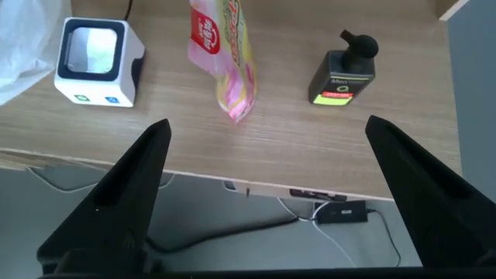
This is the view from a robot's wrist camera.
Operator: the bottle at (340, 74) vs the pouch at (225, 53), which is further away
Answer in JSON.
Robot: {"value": "bottle"}
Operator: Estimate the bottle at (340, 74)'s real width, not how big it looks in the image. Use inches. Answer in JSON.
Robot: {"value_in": 2.6}
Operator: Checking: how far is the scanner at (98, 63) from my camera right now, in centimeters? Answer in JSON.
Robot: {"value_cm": 35.0}
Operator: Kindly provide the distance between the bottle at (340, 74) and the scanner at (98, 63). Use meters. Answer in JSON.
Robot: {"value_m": 0.325}
